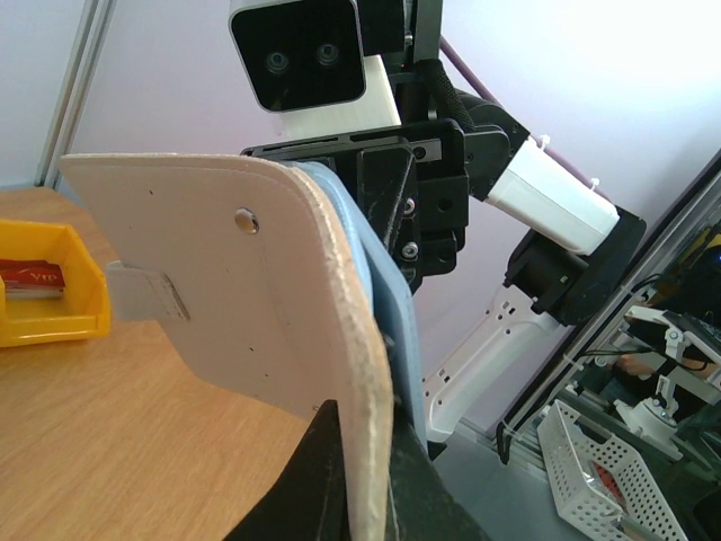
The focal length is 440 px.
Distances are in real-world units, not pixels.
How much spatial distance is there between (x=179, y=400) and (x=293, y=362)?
1.661 feet

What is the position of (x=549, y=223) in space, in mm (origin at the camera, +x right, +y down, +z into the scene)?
(164, -37, 375)

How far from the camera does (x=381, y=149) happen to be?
0.166 metres

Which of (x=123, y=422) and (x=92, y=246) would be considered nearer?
(x=123, y=422)

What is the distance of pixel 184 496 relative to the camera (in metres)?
0.459

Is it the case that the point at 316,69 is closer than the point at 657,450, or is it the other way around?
the point at 316,69

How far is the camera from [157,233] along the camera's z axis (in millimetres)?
125

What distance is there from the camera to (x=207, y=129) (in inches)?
30.91

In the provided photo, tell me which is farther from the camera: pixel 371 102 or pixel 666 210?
pixel 666 210

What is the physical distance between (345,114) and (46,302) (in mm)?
587

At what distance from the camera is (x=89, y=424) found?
47.2cm

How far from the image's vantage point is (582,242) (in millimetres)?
404

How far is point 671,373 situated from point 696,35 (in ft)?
1.742

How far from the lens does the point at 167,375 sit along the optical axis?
23.02 inches

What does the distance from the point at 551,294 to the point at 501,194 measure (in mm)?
162

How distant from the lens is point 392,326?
0.089m

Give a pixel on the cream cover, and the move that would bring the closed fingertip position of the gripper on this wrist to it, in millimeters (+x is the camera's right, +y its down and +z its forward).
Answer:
(225, 304), offset (-39, -23, 33)

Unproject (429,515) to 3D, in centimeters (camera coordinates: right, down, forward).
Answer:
(0.9, 3.1, 5.4)
